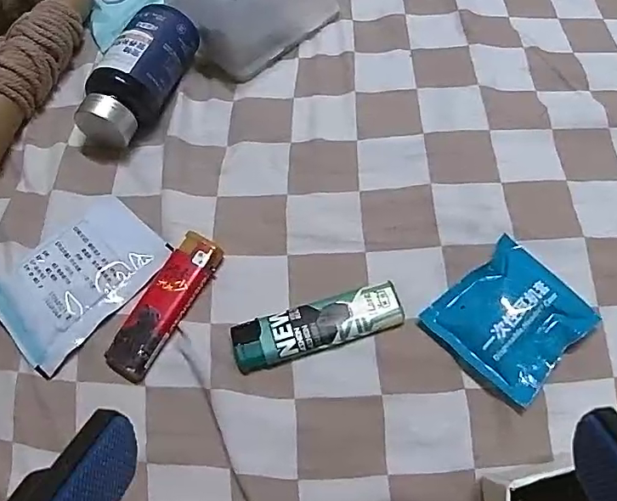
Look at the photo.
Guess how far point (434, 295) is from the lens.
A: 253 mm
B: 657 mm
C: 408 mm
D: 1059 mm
A

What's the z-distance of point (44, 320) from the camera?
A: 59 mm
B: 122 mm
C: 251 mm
C

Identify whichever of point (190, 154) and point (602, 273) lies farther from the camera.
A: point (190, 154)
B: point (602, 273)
A

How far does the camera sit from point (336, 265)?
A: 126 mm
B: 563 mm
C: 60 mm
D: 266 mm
D

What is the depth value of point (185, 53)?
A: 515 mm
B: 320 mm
B

